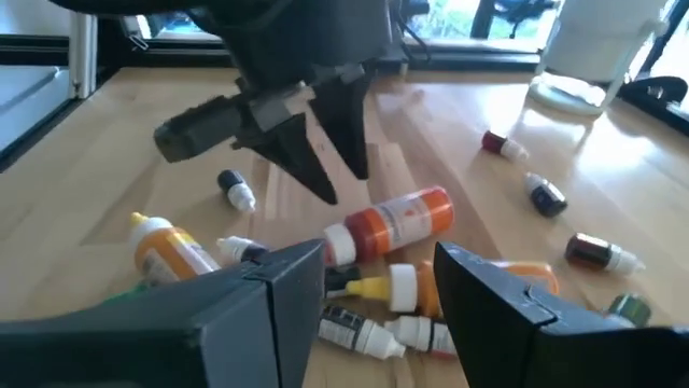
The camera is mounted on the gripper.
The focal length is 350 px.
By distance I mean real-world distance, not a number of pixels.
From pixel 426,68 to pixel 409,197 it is 37 centimetres.
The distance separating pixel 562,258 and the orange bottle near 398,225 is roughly 13 centimetres.
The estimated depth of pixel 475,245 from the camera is 26 centimetres.
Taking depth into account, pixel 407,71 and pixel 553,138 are 24 centimetres apart.
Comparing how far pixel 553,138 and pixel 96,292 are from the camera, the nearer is pixel 96,292.
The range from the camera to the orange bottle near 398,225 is 24 centimetres.
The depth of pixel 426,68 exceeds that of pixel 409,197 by 30 centimetres.
